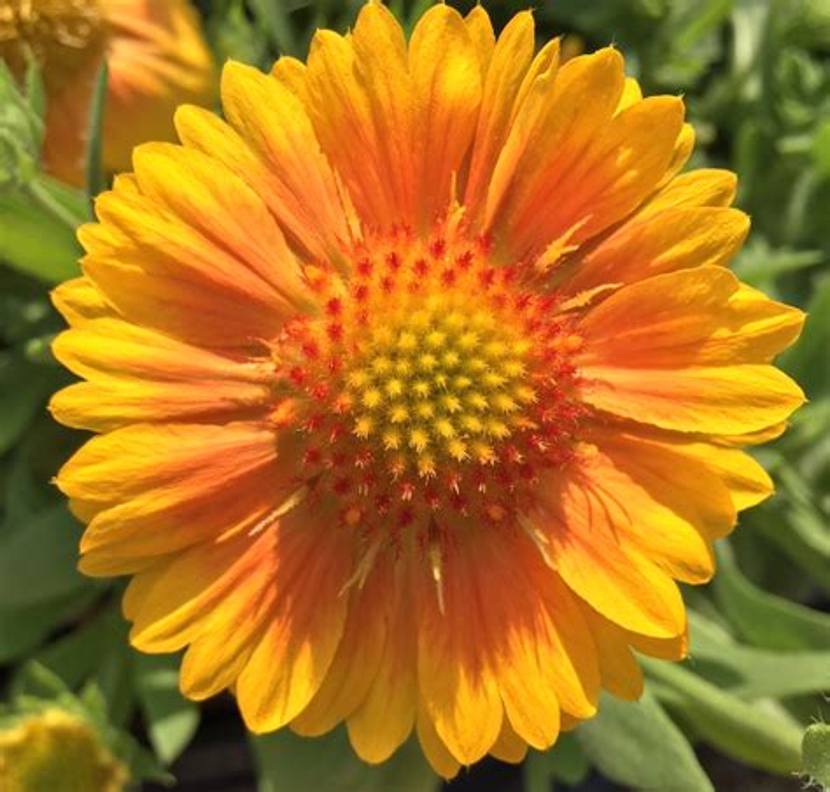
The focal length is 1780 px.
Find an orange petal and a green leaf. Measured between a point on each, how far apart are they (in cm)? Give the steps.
Orange petal: at (461, 656), depth ≈ 18.2 cm
Green leaf: at (727, 719), depth ≈ 21.2 cm
Offset in the image plane ≈ 3.5 cm
Depth offset = 21.2 - 18.2 = 3.0 cm
Distance = √(offset in the image plane² + depth offset²) = √(3.5² + 3.0²) = 4.6 cm
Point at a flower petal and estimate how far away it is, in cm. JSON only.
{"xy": [298, 621], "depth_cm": 18.5}
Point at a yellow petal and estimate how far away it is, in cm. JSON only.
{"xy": [687, 323], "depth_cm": 17.9}
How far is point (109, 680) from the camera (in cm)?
24.7
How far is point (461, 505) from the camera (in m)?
0.186
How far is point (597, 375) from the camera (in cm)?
18.6
